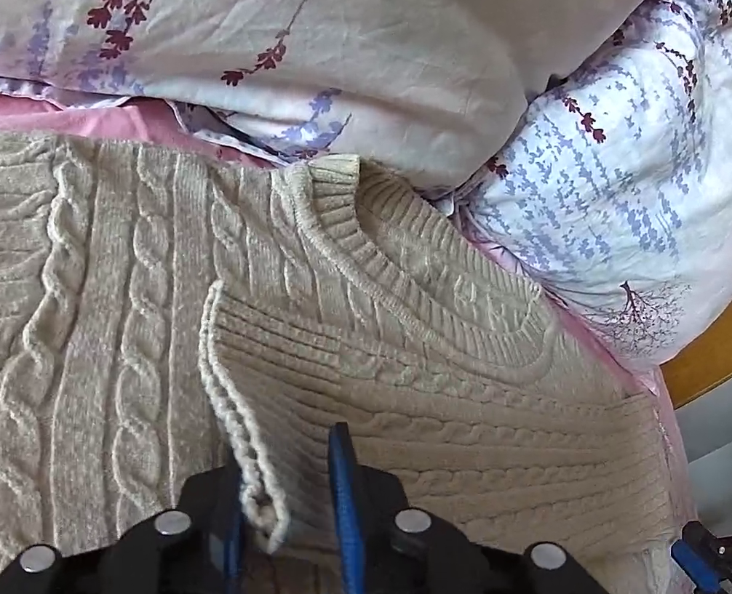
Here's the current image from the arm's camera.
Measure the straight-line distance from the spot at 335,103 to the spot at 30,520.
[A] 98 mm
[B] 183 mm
[B] 183 mm

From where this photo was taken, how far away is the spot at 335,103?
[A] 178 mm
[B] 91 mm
[A] 178 mm

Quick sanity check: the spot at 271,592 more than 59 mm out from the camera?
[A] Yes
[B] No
[A] Yes

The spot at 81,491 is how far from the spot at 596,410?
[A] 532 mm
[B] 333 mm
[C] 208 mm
[B] 333 mm

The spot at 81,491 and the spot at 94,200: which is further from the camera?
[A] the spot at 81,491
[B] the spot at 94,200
[B] the spot at 94,200

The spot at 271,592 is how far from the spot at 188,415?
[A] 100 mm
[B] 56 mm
[B] 56 mm

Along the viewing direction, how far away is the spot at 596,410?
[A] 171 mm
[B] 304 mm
[B] 304 mm

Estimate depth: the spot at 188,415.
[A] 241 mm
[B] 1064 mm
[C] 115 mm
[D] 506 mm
[C] 115 mm

